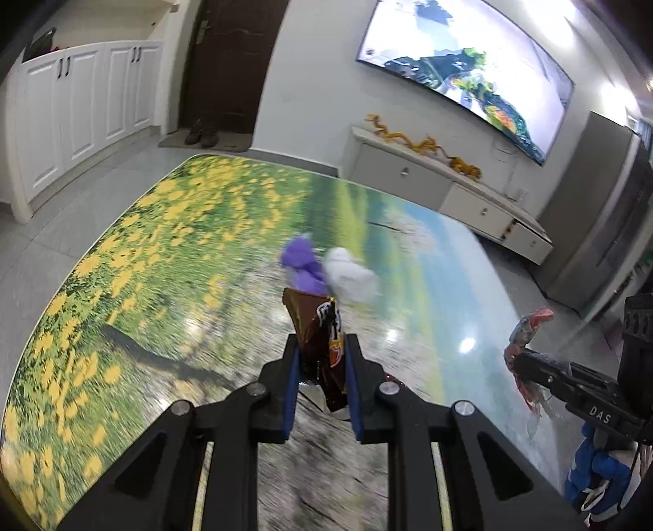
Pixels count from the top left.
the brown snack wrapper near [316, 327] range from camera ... 10.9 centimetres
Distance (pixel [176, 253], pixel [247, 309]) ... 10.1 centimetres
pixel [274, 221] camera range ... 29.9 centimetres
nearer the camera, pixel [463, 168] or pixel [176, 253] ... Pixel [176, 253]
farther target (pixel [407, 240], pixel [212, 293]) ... Pixel [407, 240]
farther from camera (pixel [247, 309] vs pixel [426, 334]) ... Pixel [426, 334]
